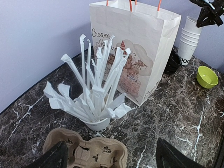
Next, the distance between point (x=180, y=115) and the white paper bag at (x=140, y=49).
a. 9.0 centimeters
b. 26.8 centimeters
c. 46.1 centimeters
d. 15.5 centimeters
b. 26.8 centimeters
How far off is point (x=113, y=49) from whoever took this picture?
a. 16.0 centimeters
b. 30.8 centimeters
b. 30.8 centimeters
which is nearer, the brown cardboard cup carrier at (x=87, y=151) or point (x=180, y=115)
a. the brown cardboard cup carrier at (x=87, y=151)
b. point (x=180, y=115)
a. the brown cardboard cup carrier at (x=87, y=151)
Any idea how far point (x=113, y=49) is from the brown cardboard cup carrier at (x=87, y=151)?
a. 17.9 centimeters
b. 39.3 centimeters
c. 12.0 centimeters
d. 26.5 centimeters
d. 26.5 centimeters
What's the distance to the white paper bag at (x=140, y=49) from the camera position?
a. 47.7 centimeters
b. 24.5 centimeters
b. 24.5 centimeters
